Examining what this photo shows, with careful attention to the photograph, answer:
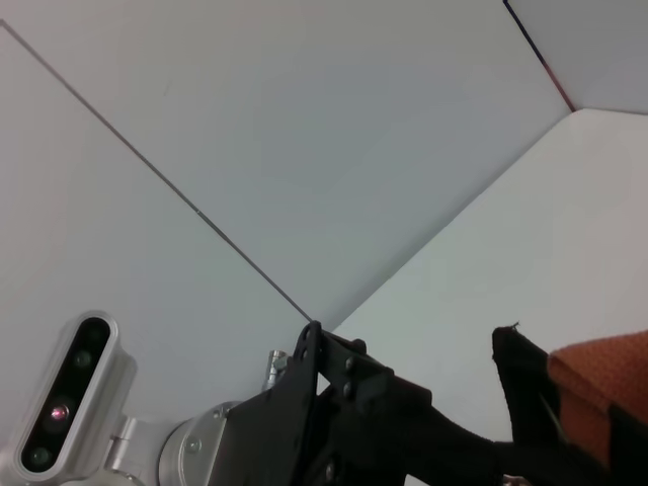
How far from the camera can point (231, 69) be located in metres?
0.612

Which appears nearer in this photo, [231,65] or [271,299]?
[231,65]

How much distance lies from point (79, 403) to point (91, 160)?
35.6 cm

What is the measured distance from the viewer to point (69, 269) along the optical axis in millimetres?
630

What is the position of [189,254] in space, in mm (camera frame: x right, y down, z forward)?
(-152, 11, 662)

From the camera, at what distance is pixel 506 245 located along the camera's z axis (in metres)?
0.628

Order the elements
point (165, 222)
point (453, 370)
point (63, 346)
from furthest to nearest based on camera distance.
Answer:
1. point (165, 222)
2. point (453, 370)
3. point (63, 346)

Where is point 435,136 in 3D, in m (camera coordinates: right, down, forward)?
(0.120, -0.124, 0.700)

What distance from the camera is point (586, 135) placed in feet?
2.217

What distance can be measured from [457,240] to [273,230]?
8.16 inches

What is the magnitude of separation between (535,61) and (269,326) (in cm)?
43.1

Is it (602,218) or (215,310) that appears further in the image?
(215,310)

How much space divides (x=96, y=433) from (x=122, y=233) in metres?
0.354

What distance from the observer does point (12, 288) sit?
62.1cm

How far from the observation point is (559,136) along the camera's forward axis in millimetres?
712

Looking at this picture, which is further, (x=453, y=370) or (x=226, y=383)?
(x=226, y=383)

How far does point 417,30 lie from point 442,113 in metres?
0.095

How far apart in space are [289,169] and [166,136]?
13.1 cm

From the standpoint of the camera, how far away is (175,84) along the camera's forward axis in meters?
0.601

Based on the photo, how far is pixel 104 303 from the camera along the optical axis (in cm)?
65.3

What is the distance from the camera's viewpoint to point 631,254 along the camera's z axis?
0.510 m

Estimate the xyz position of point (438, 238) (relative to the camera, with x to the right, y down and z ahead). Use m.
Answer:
(0.128, -0.007, 0.724)

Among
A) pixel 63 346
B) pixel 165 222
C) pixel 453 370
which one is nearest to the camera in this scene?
pixel 63 346
